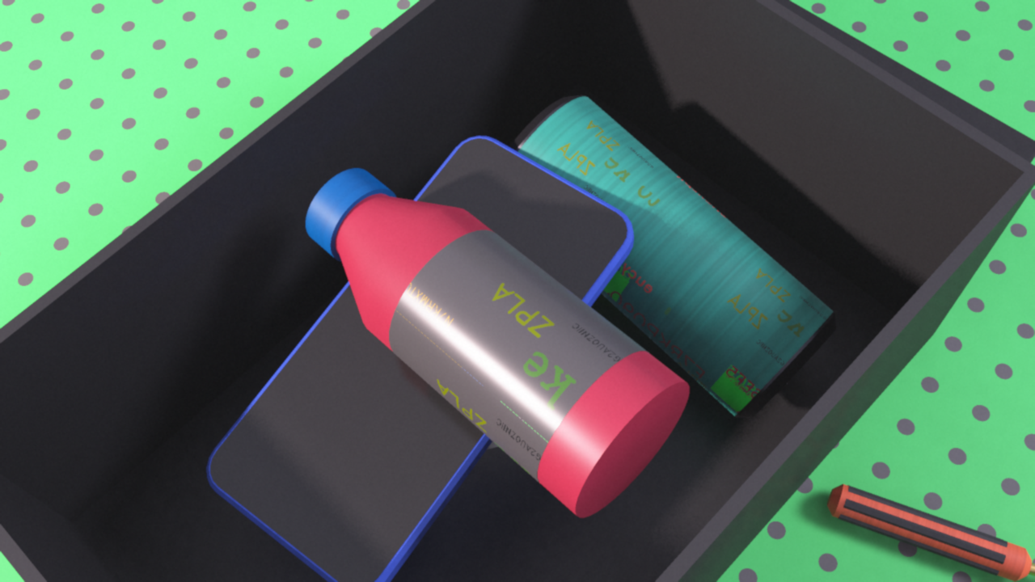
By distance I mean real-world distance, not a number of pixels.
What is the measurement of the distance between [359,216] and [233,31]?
235 mm

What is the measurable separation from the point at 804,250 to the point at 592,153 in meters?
0.121

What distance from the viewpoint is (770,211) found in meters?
0.468

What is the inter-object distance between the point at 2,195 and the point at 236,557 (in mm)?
215

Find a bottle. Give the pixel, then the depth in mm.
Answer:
(500, 339), 316 mm

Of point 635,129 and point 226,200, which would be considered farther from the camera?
point 635,129

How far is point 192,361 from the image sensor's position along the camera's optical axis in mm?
418

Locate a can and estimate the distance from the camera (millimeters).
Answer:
[685, 263], 390 millimeters

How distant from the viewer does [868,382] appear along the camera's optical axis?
1.145 feet

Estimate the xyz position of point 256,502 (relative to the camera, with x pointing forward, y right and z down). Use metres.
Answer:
(0.364, -0.087, 0.071)

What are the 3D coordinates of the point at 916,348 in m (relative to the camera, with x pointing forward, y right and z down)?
(0.425, 0.156, 0.023)

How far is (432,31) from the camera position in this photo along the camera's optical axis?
1.310ft

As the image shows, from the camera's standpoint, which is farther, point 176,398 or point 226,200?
point 176,398

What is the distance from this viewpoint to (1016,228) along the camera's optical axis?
18.56 inches

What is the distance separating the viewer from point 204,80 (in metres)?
0.530

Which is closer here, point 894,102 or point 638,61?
point 894,102

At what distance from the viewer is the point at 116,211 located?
0.497 m

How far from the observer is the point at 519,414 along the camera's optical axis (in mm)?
312

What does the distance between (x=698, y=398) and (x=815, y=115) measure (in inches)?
4.72
